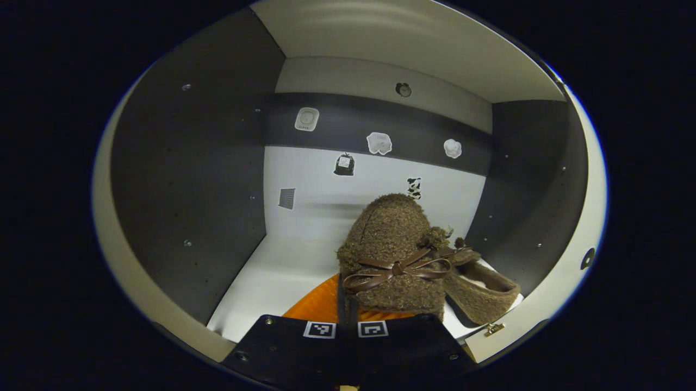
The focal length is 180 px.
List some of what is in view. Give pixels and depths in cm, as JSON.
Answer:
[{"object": "white shelf", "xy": [272, 271], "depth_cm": 23.3}, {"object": "bow", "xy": [397, 269], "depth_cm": 11.1}]

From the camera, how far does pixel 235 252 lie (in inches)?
8.05

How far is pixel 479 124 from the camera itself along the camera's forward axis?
28.2 centimetres

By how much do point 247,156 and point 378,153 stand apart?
22.0 cm

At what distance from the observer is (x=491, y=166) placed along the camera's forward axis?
1.009ft

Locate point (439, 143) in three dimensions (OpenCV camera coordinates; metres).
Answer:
(0.181, -0.123, 0.297)

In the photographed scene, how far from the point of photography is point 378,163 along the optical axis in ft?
1.002

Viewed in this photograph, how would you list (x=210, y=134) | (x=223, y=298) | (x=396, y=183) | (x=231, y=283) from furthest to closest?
1. (x=396, y=183)
2. (x=231, y=283)
3. (x=223, y=298)
4. (x=210, y=134)

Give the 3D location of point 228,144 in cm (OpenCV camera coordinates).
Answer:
(-14.6, -7.4, 16.5)

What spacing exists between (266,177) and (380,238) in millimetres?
258

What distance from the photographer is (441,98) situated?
0.863ft

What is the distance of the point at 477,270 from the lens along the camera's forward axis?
18.2cm

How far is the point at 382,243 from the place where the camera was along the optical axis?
13.2cm

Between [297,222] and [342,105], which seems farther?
[297,222]

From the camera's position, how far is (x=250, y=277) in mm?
207

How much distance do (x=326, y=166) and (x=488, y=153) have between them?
0.377 meters

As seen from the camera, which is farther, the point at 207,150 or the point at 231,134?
the point at 231,134

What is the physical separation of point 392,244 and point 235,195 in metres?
0.211
